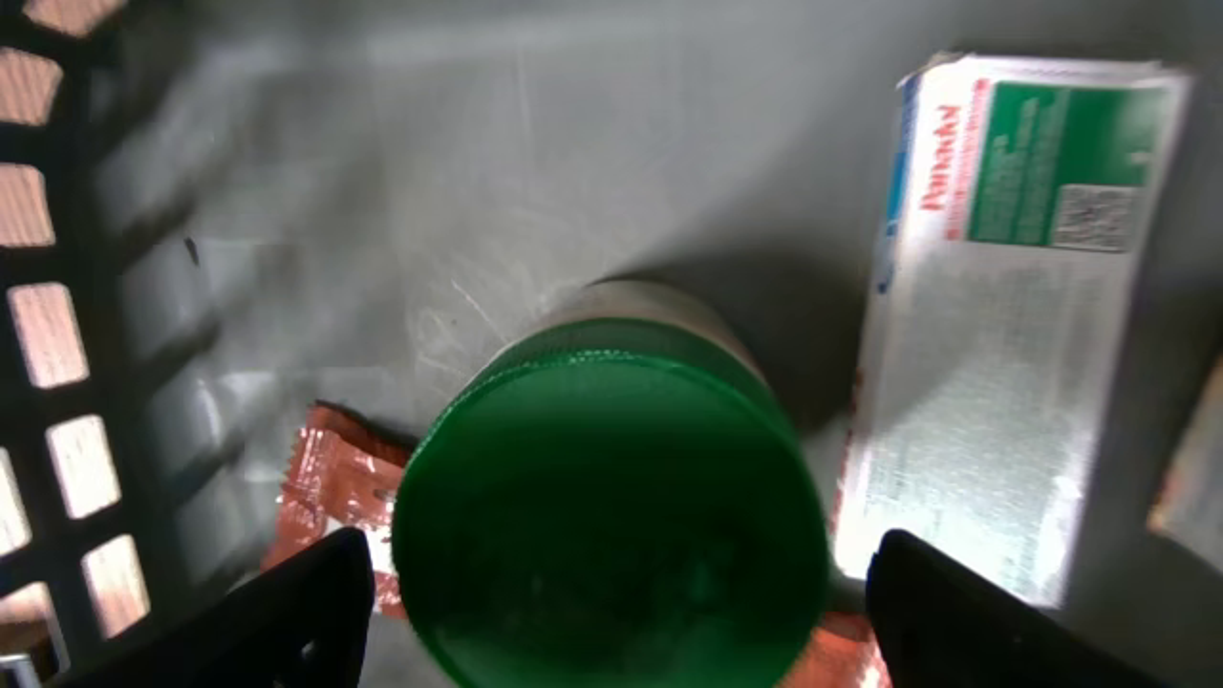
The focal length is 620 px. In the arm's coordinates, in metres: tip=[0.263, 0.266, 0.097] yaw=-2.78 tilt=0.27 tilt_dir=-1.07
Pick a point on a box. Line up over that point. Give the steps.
Box: at (1038, 136)
Going straight down, the gripper lands at: (609, 564)
Gap right in the image ≈ 0.088 m
Gap up in the image ≈ 0.071 m
Image right, in the arm's axes = (cos(yaw), sin(yaw)) = (cos(-2.78), sin(-2.78)) = (-0.935, -0.354)
Image up, in the arm's axes = (-sin(yaw), cos(yaw)) = (0.354, -0.935)
Move = gap right × image right + gap up × image up = 0.088 × (-0.935, -0.354) + 0.071 × (0.354, -0.935) = (-0.057, -0.098) m
Goal = tip + move = (0.263, 0.266) + (-0.057, -0.098) = (0.206, 0.168) m
Distance to move = √((-0.057)² + (-0.098)²) = 0.113 m
Lined up already (within 0.02 m)? 0.113 ≥ 0.02, so no
